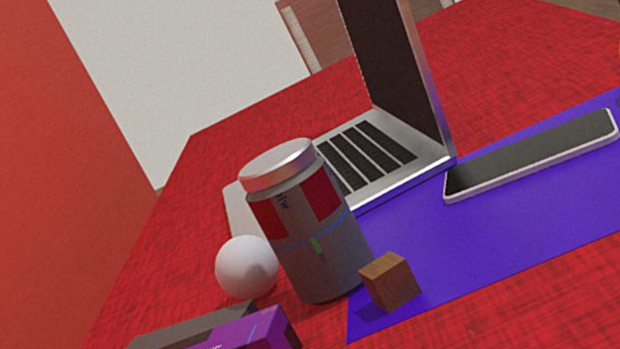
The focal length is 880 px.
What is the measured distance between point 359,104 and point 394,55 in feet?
1.30

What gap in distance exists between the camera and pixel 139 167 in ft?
5.99

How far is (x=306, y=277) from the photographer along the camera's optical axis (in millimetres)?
689

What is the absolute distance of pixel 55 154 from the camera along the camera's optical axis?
142.0 cm

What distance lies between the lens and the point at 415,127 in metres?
0.96

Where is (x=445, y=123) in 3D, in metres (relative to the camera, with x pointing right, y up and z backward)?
(0.129, 0.049, -0.846)

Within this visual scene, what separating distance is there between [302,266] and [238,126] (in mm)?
977

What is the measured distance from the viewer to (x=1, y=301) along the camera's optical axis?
1046 mm

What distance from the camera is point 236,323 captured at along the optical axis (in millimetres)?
647

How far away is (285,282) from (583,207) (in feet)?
0.90

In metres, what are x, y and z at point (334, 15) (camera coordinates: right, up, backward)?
(0.063, 0.413, -2.286)

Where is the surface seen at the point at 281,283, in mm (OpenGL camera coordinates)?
(-25, -97, -793)

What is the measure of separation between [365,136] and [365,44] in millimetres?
111

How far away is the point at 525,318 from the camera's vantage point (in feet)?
1.78

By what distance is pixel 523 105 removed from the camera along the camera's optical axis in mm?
930

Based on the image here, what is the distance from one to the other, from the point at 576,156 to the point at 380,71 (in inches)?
13.74

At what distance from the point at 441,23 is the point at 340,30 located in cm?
70.6

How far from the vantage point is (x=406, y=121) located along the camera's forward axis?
0.99 metres
